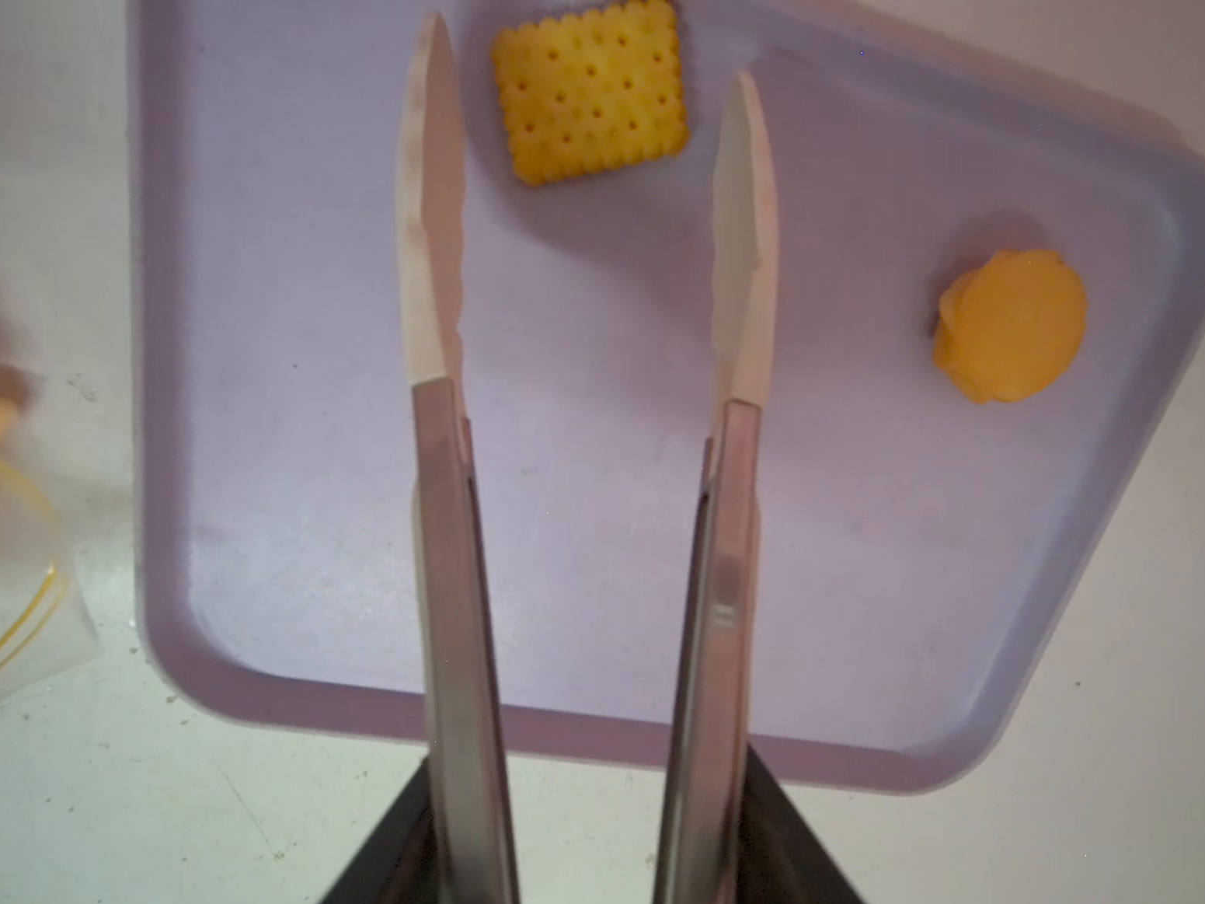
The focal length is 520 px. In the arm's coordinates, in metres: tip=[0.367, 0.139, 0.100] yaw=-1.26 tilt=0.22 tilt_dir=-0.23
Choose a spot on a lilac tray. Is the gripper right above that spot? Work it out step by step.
Lilac tray: at (325, 566)
Spot straight below the gripper: (572, 549)
Gap right in the picture ≈ -0.082 m
Gap up in the picture ≈ -0.002 m
Picture right, in the arm's axes = (cos(yaw), sin(yaw)) = (cos(-1.26), sin(-1.26)) = (0.306, -0.952)
Picture up, in the arm's axes = (-sin(yaw), cos(yaw)) = (0.952, 0.306)
Move = gap right × picture right + gap up × picture up = -0.082 × (0.306, -0.952) + (-0.002) × (0.952, 0.306) = (-0.027, 0.077) m
New position = tip + move = (0.367, 0.139) + (-0.027, 0.077) = (0.340, 0.216) m
Distance to move = √((-0.027)² + 0.077²) = 0.082 m
Lined up (within 0.02 m)? 0.082 ≥ 0.02, so no
